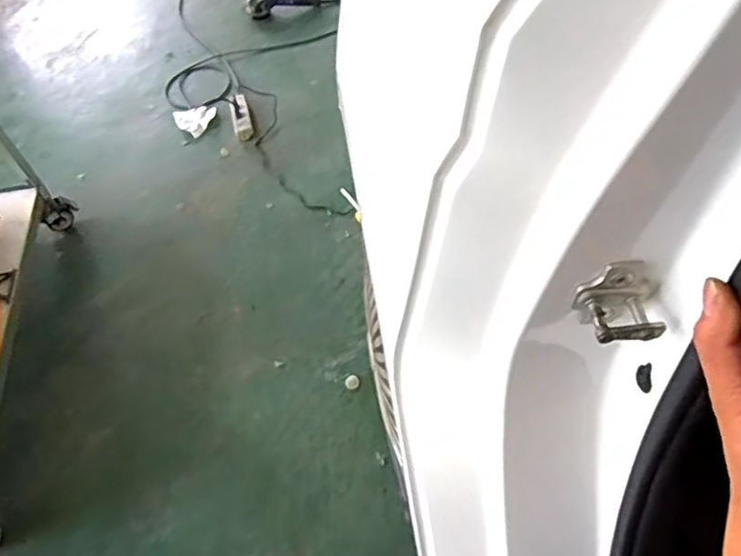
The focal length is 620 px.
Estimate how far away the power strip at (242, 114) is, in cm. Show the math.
Opposite edges: (236, 93), (247, 141)
True size: about 15.3 cm
Size in the image = sqrt((247 - 236)^2 + (141 - 93)^2) = 49 px
Depth = focal length * true size / size in the image = 620 * 15.3 / 49 = 193.6 cm
